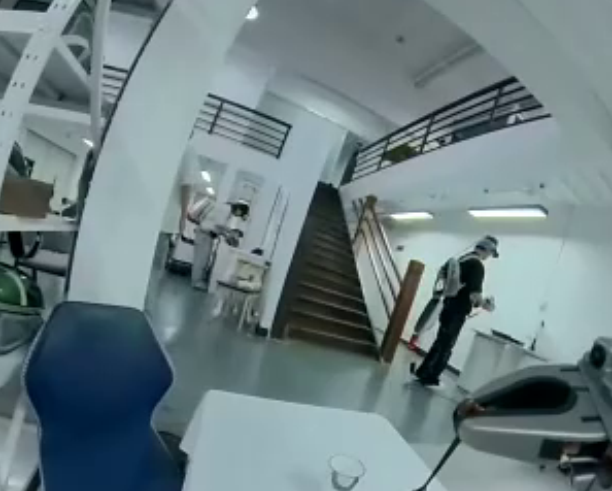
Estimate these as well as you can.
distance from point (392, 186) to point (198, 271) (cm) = 310
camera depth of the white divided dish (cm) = no white divided dish in view
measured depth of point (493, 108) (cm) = 315
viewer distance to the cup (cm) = 49
